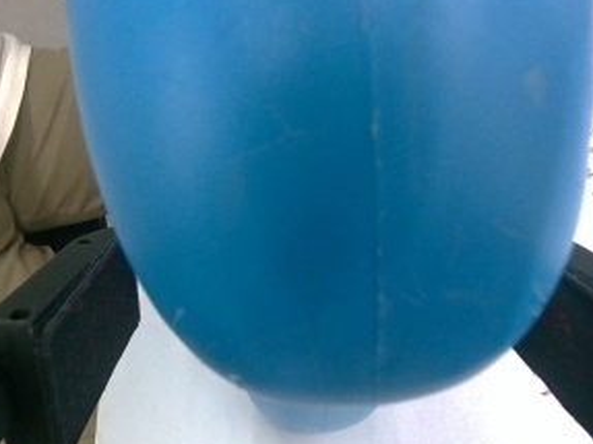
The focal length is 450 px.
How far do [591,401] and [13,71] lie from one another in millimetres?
429

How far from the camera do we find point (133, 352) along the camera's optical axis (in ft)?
0.60

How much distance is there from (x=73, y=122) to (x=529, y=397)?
1.236 ft

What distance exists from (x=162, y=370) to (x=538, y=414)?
0.15 m

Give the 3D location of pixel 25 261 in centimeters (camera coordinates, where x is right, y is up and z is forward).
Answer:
(-21.0, -3.1, 33.6)

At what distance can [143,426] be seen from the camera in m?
0.17

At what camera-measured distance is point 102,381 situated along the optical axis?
0.250 feet

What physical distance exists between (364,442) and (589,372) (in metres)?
0.12

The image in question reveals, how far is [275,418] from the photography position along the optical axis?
0.17 m

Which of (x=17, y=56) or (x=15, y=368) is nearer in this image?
(x=15, y=368)

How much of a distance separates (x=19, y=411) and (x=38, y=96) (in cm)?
37.6

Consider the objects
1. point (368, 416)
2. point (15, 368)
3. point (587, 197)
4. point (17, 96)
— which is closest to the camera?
point (15, 368)

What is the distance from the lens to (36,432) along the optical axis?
0.06 meters

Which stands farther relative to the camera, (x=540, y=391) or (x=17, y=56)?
(x=17, y=56)

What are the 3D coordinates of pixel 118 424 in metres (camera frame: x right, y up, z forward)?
(-0.070, -0.080, 0.172)

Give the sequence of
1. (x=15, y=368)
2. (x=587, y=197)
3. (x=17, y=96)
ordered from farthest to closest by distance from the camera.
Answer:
(x=17, y=96) → (x=587, y=197) → (x=15, y=368)

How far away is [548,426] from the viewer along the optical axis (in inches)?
6.77

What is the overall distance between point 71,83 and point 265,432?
346 millimetres

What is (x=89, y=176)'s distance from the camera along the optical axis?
39.1cm

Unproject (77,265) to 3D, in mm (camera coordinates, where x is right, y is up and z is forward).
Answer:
(-38, -7, 75)

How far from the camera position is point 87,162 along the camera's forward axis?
385mm

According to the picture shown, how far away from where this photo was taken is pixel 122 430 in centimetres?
17.1
